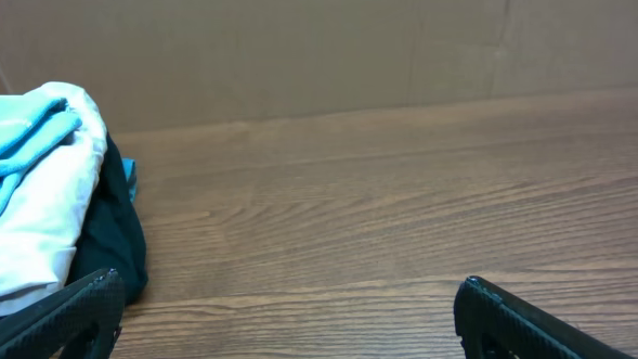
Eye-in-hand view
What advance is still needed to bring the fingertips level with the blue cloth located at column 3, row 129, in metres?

approx. 0.198 m

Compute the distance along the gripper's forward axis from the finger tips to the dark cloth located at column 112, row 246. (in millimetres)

approx. 149 mm

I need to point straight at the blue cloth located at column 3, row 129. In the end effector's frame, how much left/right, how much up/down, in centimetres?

23.7 cm to the left, 2.8 cm down

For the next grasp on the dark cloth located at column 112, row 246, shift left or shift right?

left

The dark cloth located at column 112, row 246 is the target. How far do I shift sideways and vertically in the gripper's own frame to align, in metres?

0.142 m to the left, 0.108 m down

